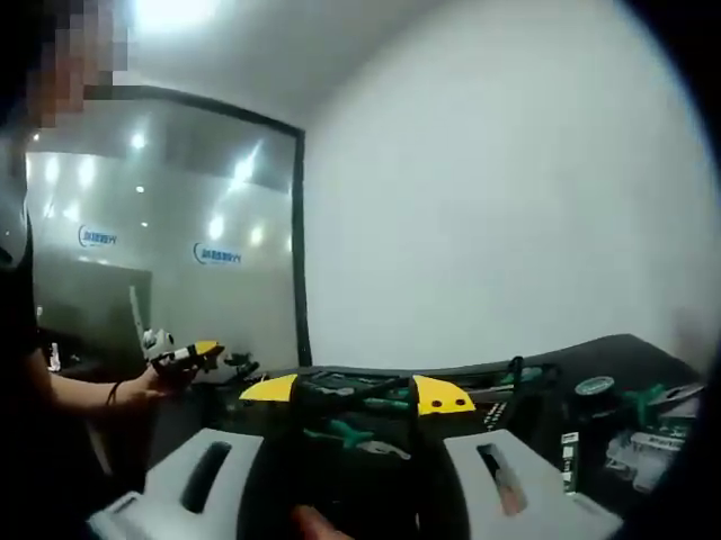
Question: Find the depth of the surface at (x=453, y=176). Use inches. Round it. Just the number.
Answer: 26

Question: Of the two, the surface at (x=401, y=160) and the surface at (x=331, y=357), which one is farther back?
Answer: surface at (x=331, y=357)

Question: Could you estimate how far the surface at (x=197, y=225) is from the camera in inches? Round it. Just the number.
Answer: 37

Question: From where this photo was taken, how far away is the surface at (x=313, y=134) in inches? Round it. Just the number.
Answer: 55

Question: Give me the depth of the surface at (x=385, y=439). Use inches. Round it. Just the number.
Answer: 7

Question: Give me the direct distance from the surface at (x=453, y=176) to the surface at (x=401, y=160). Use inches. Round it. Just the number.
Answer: 10

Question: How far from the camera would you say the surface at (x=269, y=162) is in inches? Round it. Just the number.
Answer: 52

